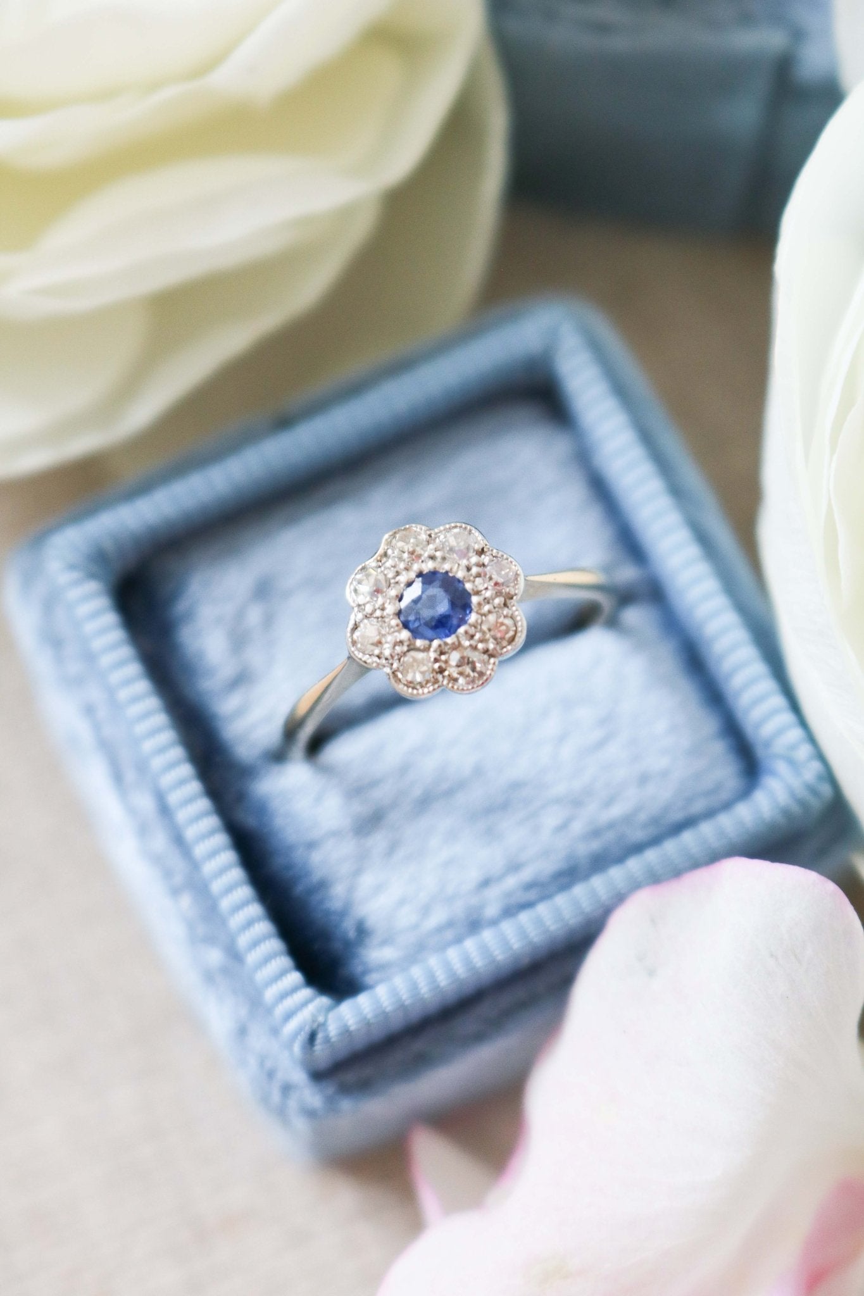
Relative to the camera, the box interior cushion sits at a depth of 116 mm.
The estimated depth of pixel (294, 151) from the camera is 117 mm.
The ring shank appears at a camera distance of 110 mm.
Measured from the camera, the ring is 110 mm away.
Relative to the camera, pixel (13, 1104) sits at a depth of 126 mm.
